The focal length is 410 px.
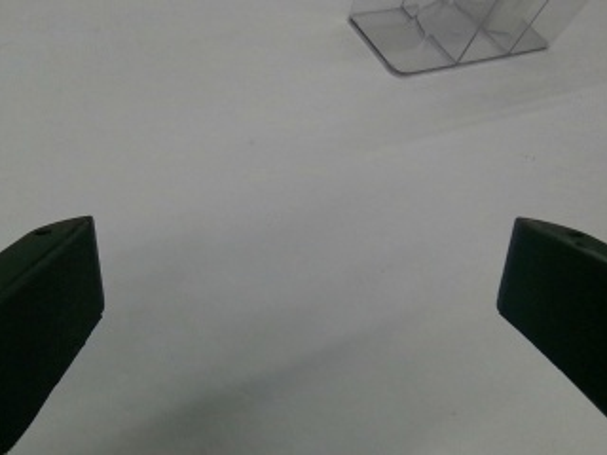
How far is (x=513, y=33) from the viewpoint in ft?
0.817

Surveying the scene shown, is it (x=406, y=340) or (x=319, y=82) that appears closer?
(x=406, y=340)

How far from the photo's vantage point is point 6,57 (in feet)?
0.597

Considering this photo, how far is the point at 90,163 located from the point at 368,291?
4.81 inches

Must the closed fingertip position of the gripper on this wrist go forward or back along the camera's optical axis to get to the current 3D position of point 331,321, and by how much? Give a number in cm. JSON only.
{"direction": "forward", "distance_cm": 3.7}

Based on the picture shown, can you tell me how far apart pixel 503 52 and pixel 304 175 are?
0.169 meters

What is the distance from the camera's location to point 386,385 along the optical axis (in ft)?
0.464

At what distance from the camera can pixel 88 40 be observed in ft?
0.652

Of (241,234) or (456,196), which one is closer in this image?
(241,234)

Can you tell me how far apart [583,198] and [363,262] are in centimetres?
12.7

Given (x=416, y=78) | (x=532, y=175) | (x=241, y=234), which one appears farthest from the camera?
(x=416, y=78)

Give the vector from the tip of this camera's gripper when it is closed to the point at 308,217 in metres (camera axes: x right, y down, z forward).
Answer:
(0.000, -0.006, 0.059)

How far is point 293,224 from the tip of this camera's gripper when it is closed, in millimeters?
56

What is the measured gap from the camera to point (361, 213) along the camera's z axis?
0.178 meters

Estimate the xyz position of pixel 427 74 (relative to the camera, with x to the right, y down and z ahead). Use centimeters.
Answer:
(7.0, -8.7, 24.0)

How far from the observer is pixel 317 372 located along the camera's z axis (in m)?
0.138

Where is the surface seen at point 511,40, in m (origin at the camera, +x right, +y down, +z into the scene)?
(0.124, -0.112, 0.256)

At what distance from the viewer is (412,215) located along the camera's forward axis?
0.183 metres

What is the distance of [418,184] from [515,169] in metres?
0.057

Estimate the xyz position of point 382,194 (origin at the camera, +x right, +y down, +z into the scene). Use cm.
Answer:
(3.5, -1.5, 18.6)

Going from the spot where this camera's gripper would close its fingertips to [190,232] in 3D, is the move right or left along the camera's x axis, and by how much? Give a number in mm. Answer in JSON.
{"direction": "left", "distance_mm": 45}

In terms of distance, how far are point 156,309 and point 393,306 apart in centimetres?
8.6

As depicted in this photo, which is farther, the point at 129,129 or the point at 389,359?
the point at 129,129

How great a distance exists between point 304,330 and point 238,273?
32mm

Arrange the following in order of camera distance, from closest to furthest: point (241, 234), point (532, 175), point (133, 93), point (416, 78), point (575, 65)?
1. point (241, 234)
2. point (133, 93)
3. point (532, 175)
4. point (416, 78)
5. point (575, 65)

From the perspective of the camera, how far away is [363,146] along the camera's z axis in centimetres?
19.9

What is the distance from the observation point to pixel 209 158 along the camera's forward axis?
0.577 feet
